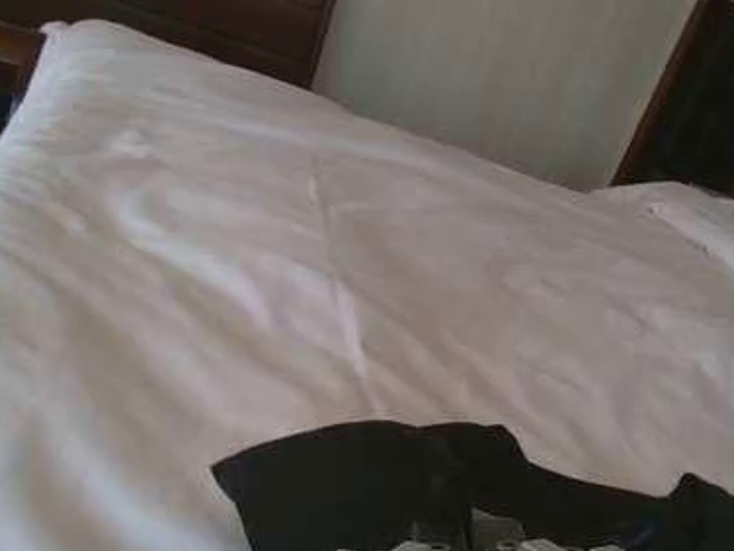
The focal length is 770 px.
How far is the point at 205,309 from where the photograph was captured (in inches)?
21.38

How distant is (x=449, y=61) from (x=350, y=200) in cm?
266.6

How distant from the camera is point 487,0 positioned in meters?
3.284

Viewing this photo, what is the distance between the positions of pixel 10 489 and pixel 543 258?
0.688 meters

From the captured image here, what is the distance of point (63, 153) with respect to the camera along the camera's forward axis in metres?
0.747

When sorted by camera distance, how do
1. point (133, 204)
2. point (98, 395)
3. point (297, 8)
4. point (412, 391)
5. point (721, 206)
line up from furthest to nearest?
point (297, 8) > point (721, 206) > point (133, 204) > point (412, 391) > point (98, 395)

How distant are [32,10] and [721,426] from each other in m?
2.563

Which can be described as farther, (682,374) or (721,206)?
(721,206)

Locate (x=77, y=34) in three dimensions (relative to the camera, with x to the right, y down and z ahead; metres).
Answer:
(-0.444, -0.368, 1.259)

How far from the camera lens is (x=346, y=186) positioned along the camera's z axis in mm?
887

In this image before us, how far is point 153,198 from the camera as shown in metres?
0.704

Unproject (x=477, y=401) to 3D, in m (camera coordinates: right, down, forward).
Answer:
(0.078, 0.088, 0.531)

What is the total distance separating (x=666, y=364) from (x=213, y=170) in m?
0.488

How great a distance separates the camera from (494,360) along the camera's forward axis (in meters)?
0.607

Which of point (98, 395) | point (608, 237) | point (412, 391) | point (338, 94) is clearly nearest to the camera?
point (98, 395)

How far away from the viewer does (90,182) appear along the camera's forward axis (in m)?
0.704

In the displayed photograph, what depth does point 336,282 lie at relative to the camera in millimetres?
622

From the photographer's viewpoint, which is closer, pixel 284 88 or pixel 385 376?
pixel 385 376

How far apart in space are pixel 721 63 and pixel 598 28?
0.551 metres

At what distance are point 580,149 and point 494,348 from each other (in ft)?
10.420

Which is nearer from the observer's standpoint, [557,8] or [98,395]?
[98,395]

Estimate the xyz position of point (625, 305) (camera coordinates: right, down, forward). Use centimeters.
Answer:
(29.3, 3.4, 85.3)

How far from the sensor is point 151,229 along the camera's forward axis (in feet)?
2.134
